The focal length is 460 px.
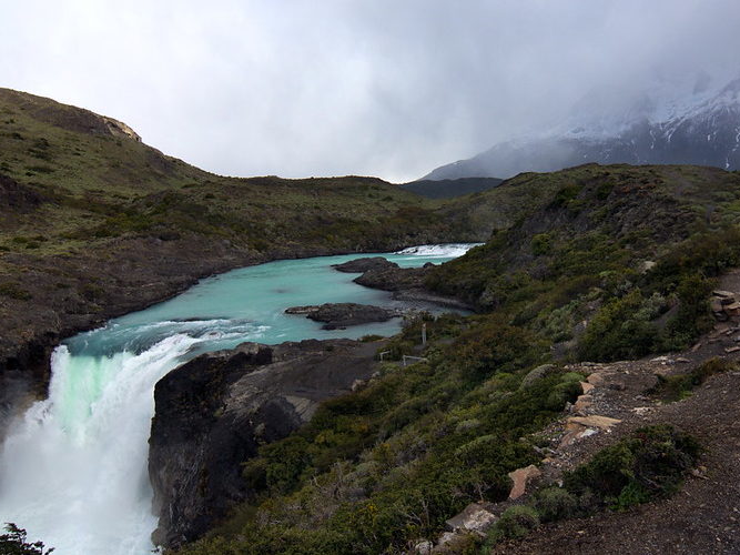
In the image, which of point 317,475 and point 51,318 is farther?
point 51,318

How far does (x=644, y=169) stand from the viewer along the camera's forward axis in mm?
47237

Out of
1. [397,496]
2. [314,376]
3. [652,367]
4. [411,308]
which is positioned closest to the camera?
[397,496]

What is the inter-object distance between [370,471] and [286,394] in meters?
8.08

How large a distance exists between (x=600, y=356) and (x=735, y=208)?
18962 millimetres

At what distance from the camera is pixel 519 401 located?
9.74 metres

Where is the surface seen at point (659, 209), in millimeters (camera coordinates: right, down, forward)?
(16884, -3973, 26757)

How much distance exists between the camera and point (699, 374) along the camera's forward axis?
879 cm

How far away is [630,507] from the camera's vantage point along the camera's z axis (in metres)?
5.72

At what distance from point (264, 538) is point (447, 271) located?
1351 inches

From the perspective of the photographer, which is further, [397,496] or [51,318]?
[51,318]

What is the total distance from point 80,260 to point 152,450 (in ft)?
92.6

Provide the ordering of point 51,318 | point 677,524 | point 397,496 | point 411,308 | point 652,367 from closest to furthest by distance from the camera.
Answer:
point 677,524
point 397,496
point 652,367
point 51,318
point 411,308

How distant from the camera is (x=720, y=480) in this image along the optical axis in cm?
580

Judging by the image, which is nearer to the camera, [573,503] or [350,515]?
[573,503]

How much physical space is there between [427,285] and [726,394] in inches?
1311

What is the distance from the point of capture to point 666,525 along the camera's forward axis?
208 inches

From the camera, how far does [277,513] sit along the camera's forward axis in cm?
1022

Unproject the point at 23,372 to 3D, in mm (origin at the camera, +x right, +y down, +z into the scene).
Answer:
(-18053, 4952, 24141)

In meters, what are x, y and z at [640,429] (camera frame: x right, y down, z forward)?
(4.07, 2.28, 6.90)

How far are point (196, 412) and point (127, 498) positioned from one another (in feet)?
15.3

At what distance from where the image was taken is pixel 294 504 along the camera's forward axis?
10.6m

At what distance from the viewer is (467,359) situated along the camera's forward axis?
1599cm
